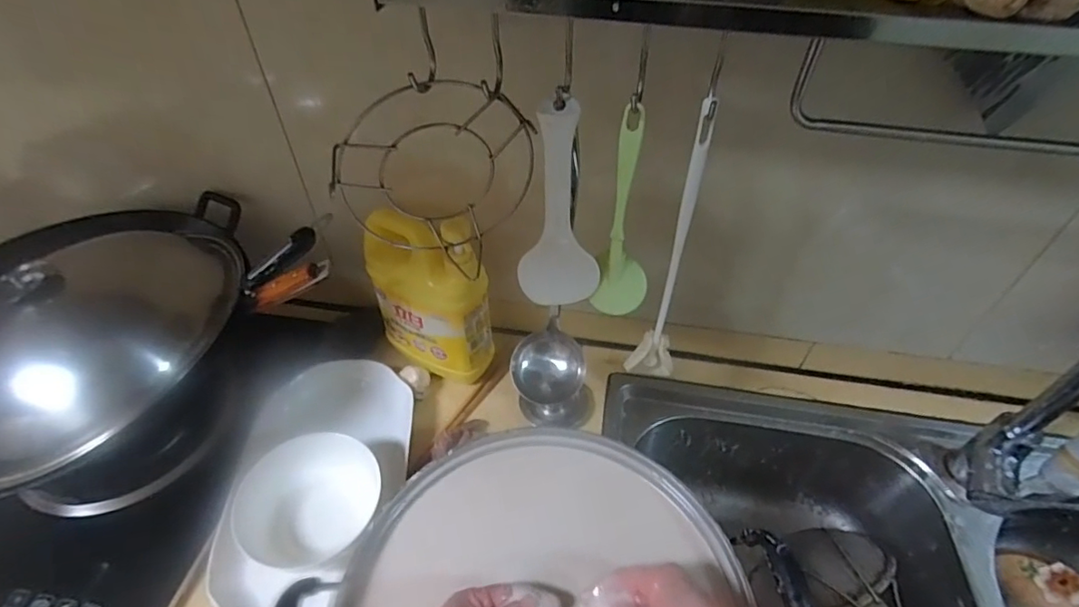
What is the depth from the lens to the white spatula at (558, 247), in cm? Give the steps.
Edges: (543, 102), (567, 305)
Real size across the line of sight ~ 15.5 cm
Size in pixels = sqrt((567 - 543)**2 + (305 - 102)**2) = 204 px
Focal length ~ 540 px
Distance = focal length * real size / size in pixels = 540 * 15.5 / 204 = 41.0 cm
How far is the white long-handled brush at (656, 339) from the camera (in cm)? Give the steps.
Edges: (703, 100), (656, 376)
Real size across the line of sight ~ 22.7 cm
Size in pixels = sqrt((703 - 656)**2 + (376 - 100)**2) = 280 px
Distance = focal length * real size / size in pixels = 540 * 22.7 / 280 = 43.8 cm
